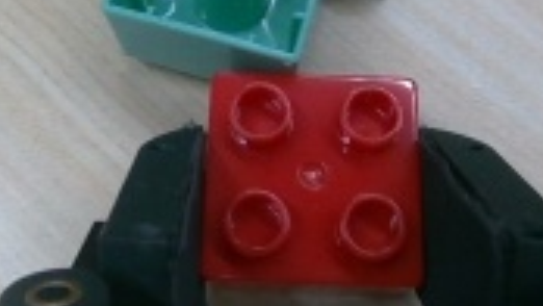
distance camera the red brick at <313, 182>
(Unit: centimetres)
9.1
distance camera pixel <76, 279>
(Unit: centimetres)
7.0
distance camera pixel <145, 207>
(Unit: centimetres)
7.4
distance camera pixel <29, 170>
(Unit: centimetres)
12.1
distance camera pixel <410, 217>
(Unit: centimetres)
9.1
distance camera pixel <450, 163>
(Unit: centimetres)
8.6
